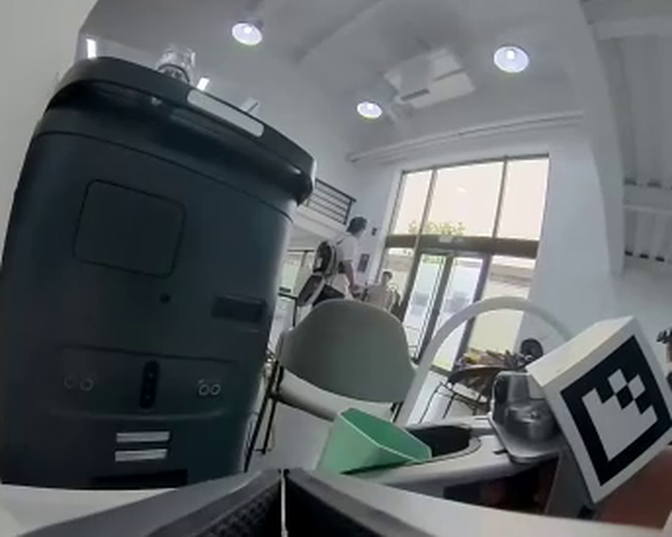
nearer of the point at (512, 186) and the point at (153, 289): point at (153, 289)
viewer distance to the point at (460, 489) (centimeters): 11.7
measured depth of the point at (116, 77) (centimeters): 30.3
more remote of the point at (532, 461) and the point at (94, 479): point at (94, 479)
measured depth of the point at (92, 508) (centimeters): 16.5
range the point at (460, 489) to the point at (94, 479) (centimeters): 57.2
